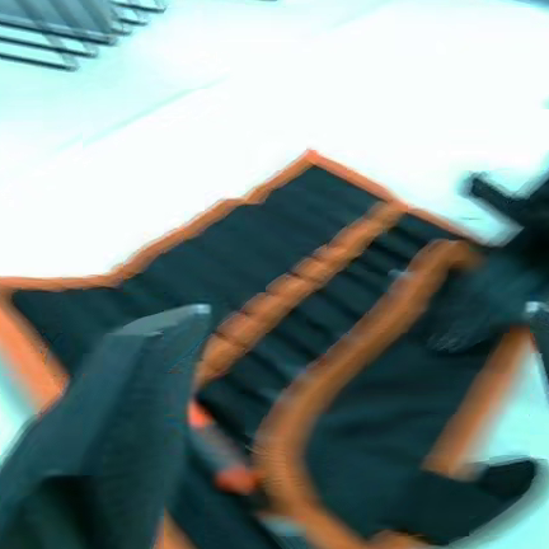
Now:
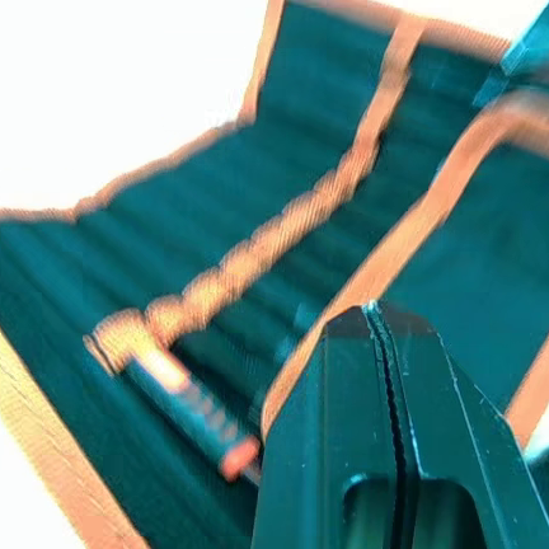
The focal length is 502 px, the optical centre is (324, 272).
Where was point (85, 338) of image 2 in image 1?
hidden
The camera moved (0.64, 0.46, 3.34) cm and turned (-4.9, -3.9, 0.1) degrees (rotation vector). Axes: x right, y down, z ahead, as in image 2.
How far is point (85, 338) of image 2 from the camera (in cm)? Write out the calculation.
In image 1: hidden, so can't triangulate
Depth ≈ 14.6 cm
